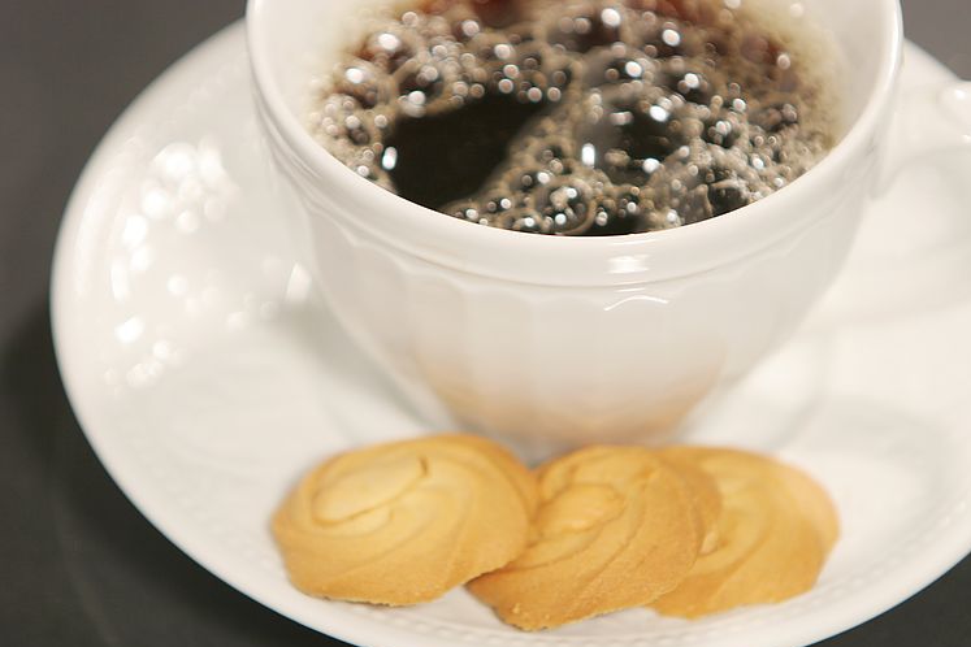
Checking: how far is the coffee cup handle @ (967, 135) from the golden brown cookie @ (404, 519)?
A) 17.9 cm
B) 9.6 cm
B
What depth would a depth sensor at the camera report for the golden brown cookie @ (404, 519)?
A) 66.1 cm
B) 30.8 cm
C) 141.7 cm
D) 303.8 cm
B
depth of the coffee cup handle
A) 58.6 cm
B) 110.8 cm
C) 209.5 cm
D) 31.0 cm
D
The surface at (103, 21) further away than the white saucer?
A) Yes
B) No
A
